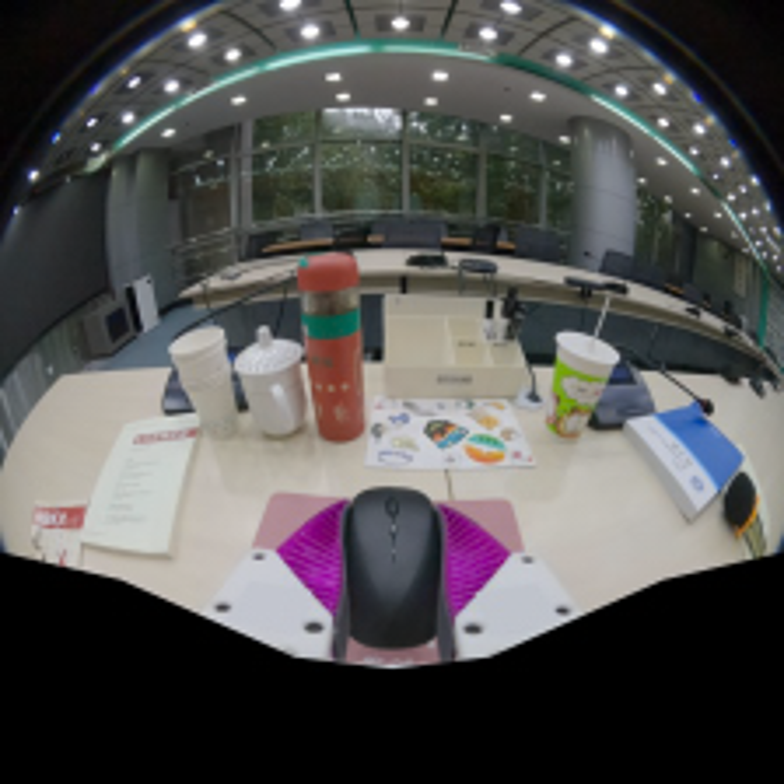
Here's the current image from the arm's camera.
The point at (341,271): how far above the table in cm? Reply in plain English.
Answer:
Its height is 21.0 cm.
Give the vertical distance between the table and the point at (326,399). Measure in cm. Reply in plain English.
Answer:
Its height is 6.6 cm.
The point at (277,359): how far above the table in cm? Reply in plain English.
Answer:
Its height is 11.1 cm.
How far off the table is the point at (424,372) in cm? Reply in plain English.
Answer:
It's 4.6 cm up.
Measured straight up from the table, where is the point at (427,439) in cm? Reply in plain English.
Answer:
Its height is 0.0 cm.
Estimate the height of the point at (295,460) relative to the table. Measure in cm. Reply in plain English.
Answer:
It's 0.0 cm up.
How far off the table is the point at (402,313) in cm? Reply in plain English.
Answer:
Its height is 9.8 cm.
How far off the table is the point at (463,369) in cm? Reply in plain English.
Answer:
It's 5.1 cm up.
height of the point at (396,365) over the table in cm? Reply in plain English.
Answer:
It's 5.5 cm up.
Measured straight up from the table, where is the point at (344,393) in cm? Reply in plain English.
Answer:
It's 7.3 cm up.
